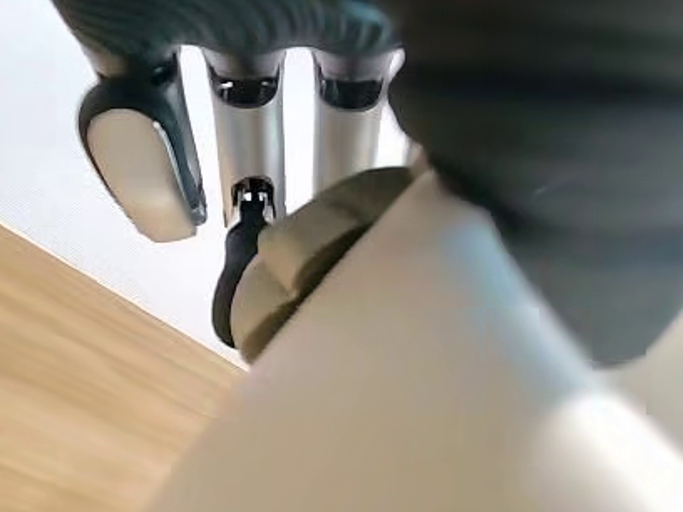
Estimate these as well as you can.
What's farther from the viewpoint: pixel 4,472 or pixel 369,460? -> That's pixel 4,472.
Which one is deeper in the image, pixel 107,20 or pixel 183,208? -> Pixel 183,208 is deeper.
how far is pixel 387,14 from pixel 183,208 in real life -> Estimated: 7.1 centimeters.
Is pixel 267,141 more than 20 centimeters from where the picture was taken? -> No.
